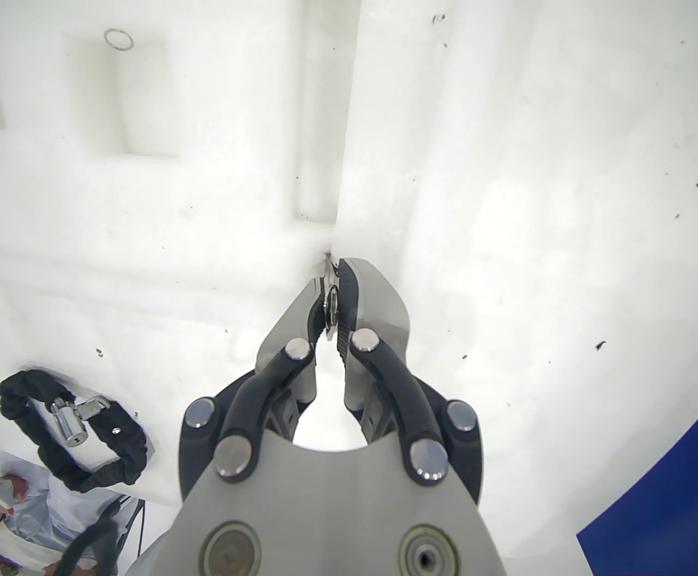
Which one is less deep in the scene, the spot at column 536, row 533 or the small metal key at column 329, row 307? The small metal key at column 329, row 307 is closer to the camera.
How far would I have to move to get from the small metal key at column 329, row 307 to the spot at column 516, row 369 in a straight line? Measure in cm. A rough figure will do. ~16 centimeters
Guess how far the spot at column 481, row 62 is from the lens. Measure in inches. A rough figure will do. Roughly 4 inches.
